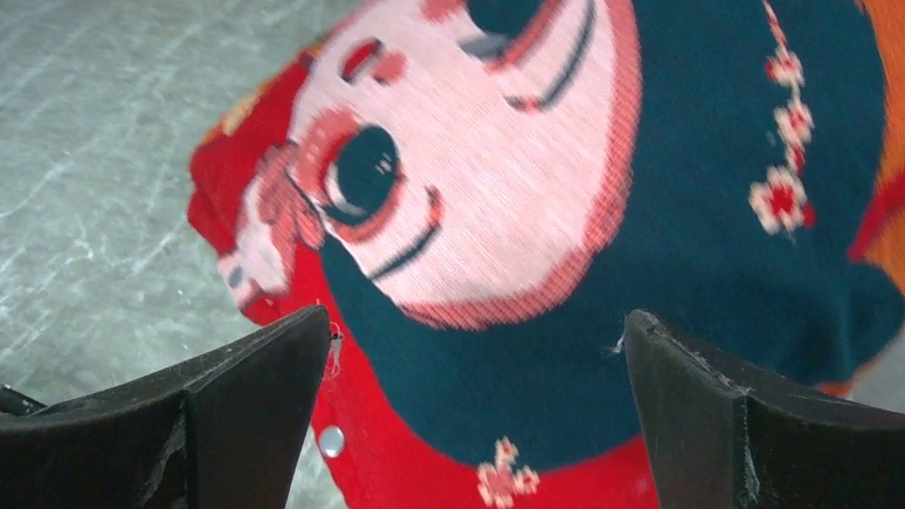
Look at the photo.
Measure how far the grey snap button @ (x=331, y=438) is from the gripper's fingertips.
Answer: It's 15.2 cm.
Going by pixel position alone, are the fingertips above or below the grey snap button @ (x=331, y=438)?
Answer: The fingertips appear above the grey snap button @ (x=331, y=438) in the picture.
